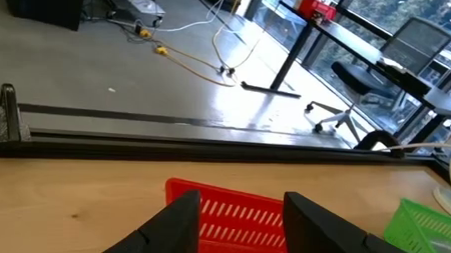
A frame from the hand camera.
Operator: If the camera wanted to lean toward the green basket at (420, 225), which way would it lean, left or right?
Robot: right
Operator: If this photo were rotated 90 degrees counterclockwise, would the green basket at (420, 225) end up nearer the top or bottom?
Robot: top
